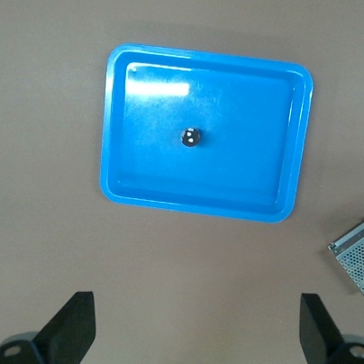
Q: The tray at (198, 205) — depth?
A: 60.4 cm.
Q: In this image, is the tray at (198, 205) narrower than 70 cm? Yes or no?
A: Yes.
